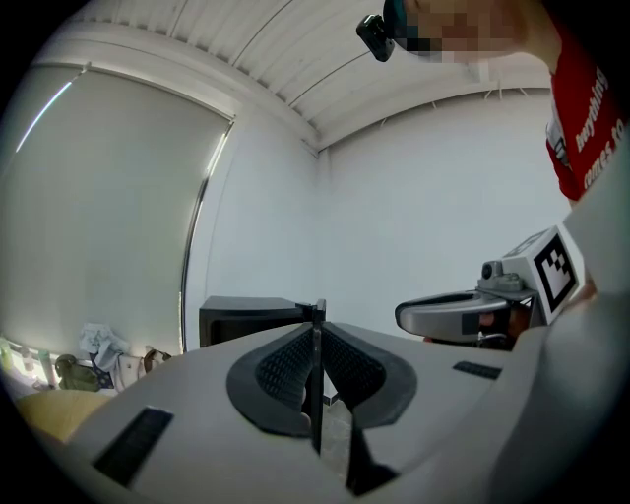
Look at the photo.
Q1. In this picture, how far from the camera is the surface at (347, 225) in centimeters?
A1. approx. 126.2 cm

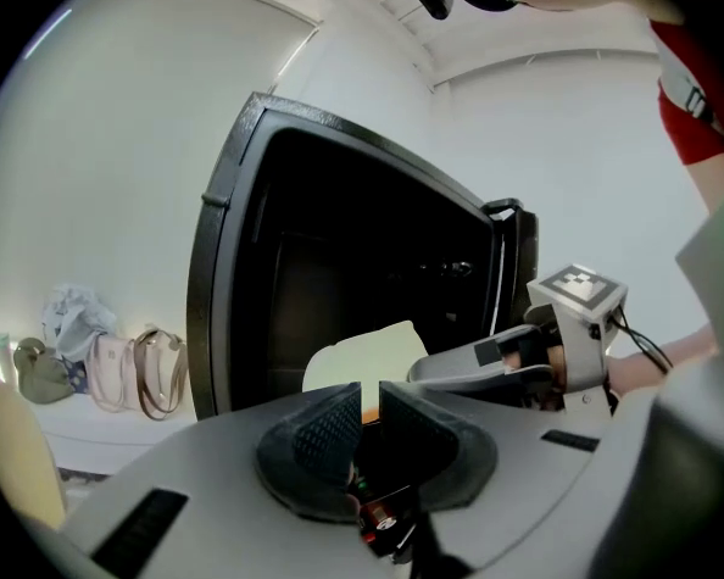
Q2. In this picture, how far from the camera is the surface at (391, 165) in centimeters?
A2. approx. 16.4 cm

